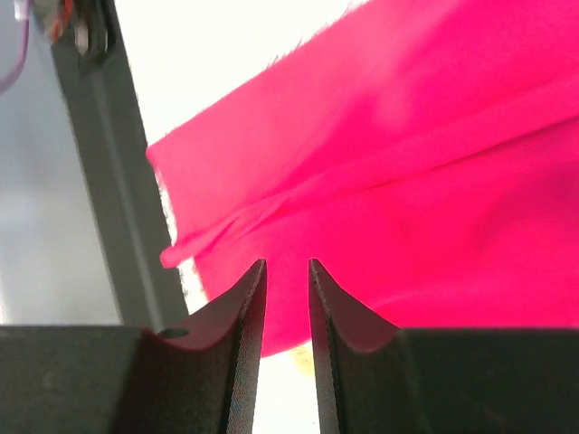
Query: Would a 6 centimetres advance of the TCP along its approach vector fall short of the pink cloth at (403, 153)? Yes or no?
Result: yes
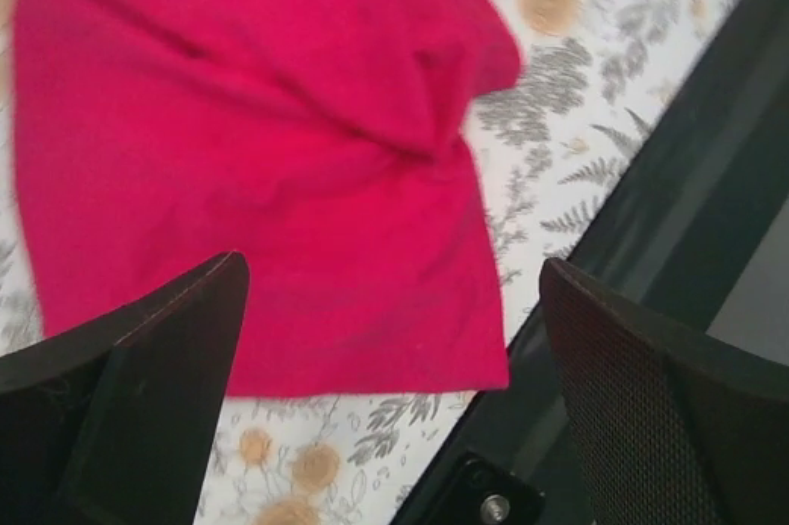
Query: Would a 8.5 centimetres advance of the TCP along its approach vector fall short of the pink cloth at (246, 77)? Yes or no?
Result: yes
